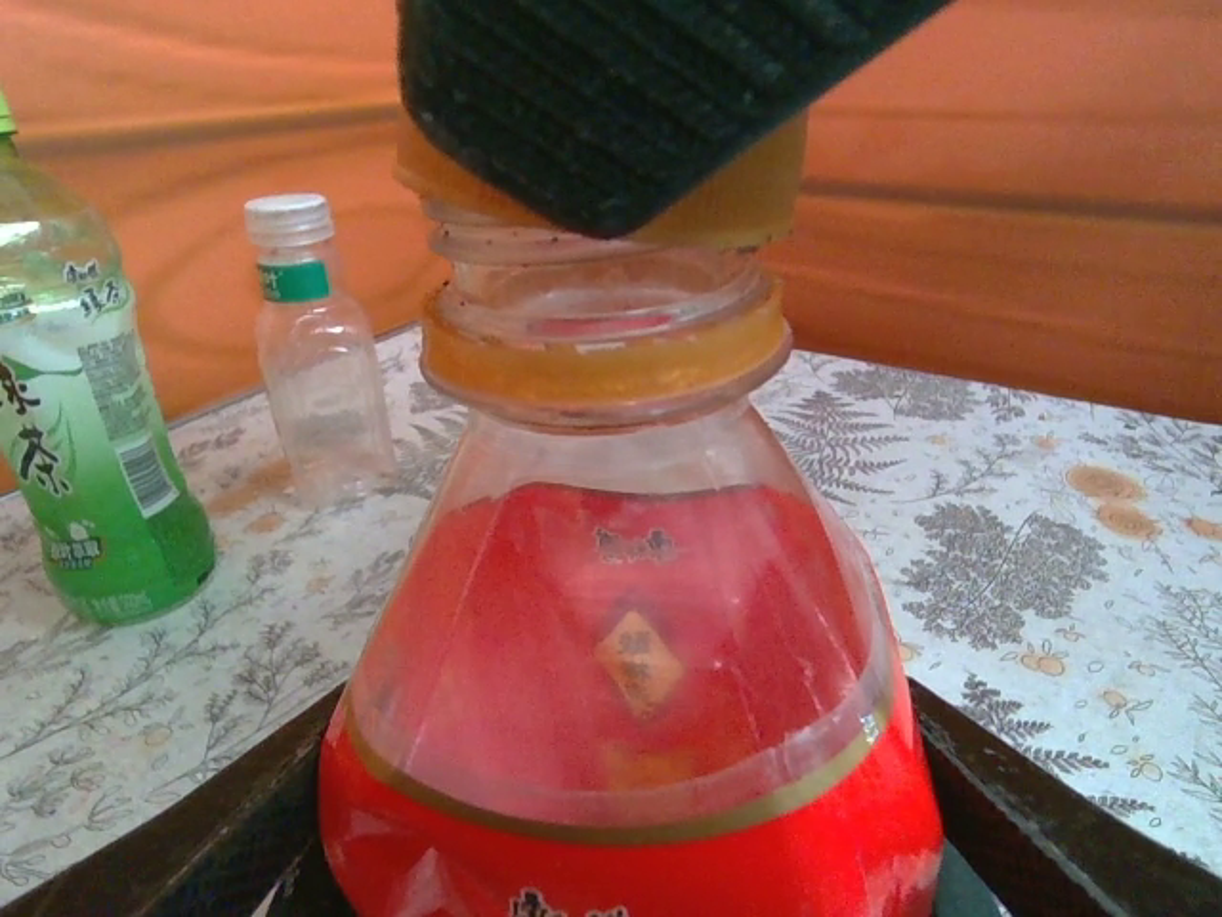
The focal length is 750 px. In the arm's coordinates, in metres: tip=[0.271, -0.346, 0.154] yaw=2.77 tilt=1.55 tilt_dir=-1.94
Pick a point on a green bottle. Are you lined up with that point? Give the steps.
Green bottle: at (86, 438)
Going straight down, the gripper lands at: (625, 713)
Offset right in the picture ≈ -0.217 m
Offset up in the picture ≈ 0.193 m
Picture right, in the arm's axes = (cos(yaw), sin(yaw)) = (cos(2.77), sin(2.77)) = (-0.932, 0.363)
Picture up, in the arm's axes = (-sin(yaw), cos(yaw)) = (-0.363, -0.932)
Move = offset right · picture right + offset up · picture up = -0.217 · (-0.932, 0.363) + 0.193 · (-0.363, -0.932) = (0.132, -0.259) m
Goal = tip + move = (0.271, -0.346) + (0.132, -0.259) = (0.403, -0.605) m
Length of the move = √(0.132² + (-0.259)²) = 0.291 m
Lined up (within 0.02 m)? 0.291 ≥ 0.02, so no
